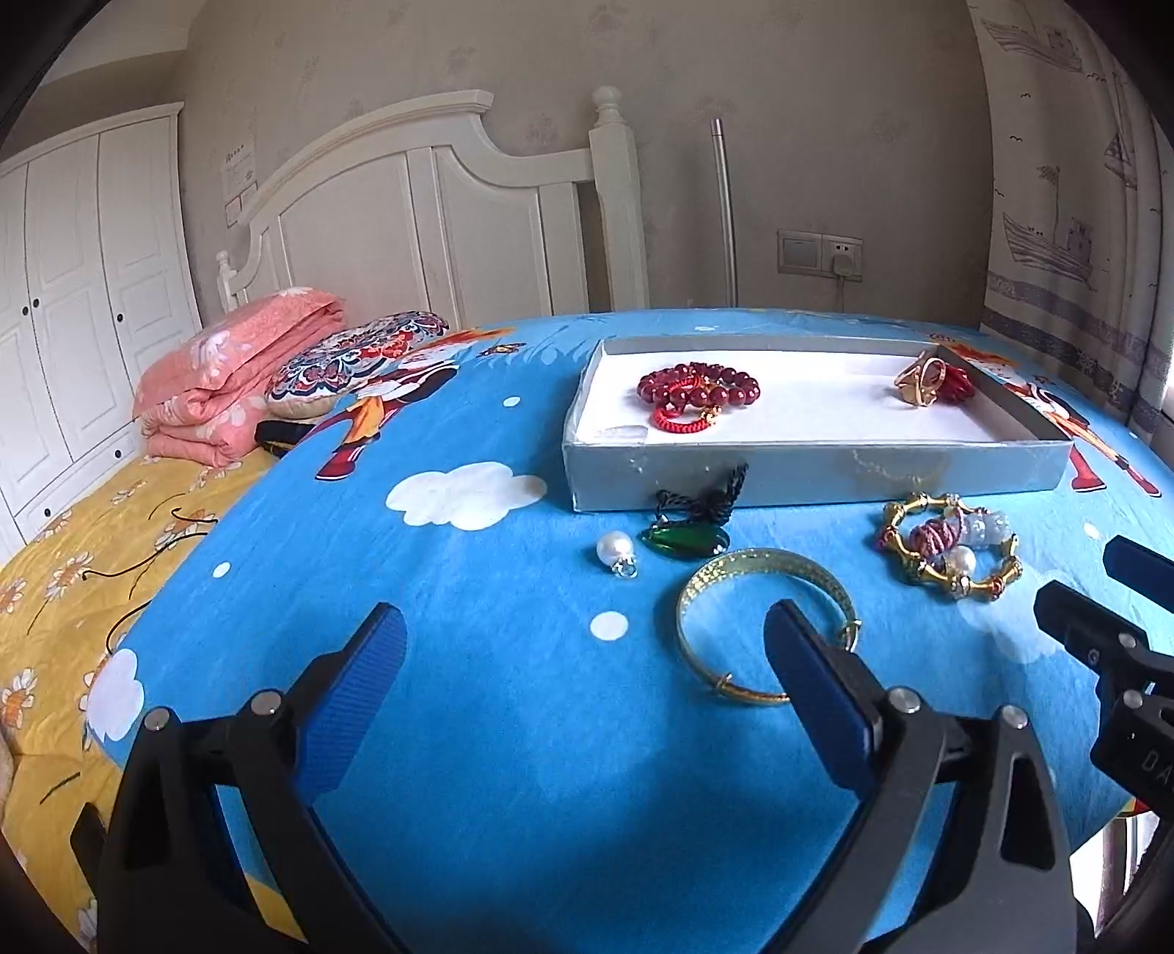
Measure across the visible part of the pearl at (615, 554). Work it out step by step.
Physical span: about 1.7 cm
Edge pixels: (613, 531), (617, 576)
Apparent span = sqrt((617 - 613)^2 + (576 - 531)^2) = 45 px
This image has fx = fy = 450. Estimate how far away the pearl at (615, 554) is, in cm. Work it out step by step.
Distance = focal length * physical span / apparent span = 450 * 1.7 / 45 = 17.0 cm
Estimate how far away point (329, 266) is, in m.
1.02
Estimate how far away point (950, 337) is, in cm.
41.8
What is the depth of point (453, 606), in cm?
16.2
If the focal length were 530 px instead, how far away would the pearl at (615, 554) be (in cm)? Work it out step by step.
Distance = focal length * physical span / apparent span = 530 * 1.7 / 45 = 20.0 cm
